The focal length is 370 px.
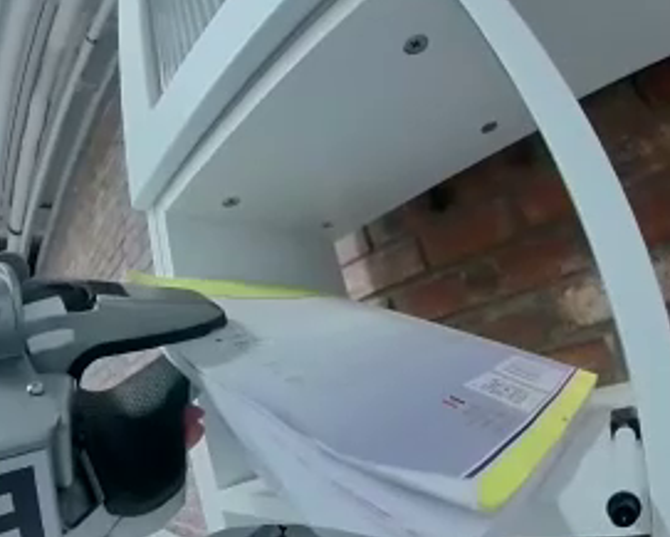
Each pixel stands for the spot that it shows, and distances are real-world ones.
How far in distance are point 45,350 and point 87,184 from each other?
5.991 ft

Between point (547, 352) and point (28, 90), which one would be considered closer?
point (547, 352)

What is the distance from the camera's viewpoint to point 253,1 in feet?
0.667

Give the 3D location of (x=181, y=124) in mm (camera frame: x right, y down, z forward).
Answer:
(-106, -105, 251)

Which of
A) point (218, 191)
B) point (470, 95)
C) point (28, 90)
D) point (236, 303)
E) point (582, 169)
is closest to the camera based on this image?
point (582, 169)

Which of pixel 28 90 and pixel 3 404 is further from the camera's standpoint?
pixel 28 90

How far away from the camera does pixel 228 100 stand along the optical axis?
23.8cm

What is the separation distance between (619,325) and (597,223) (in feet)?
0.105

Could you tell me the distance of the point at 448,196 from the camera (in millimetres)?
463

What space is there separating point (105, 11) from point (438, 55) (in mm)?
1541

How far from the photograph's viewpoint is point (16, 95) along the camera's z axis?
1.283m

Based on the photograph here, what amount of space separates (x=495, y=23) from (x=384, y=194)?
0.251 meters

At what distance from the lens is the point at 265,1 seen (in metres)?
0.195

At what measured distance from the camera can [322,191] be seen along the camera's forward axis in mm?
348

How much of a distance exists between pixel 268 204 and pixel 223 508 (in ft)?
0.846

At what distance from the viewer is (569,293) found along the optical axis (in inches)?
14.45

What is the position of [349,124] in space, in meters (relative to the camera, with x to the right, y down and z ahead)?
(0.012, -0.103, 0.269)

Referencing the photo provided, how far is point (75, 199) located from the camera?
5.621ft

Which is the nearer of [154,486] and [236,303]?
[154,486]

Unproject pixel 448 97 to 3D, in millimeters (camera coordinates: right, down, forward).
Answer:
(82, -123, 264)

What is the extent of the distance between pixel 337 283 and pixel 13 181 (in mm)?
2364

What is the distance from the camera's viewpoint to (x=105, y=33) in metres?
1.290

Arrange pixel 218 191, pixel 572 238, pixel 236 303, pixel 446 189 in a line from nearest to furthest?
pixel 236 303 < pixel 218 191 < pixel 572 238 < pixel 446 189
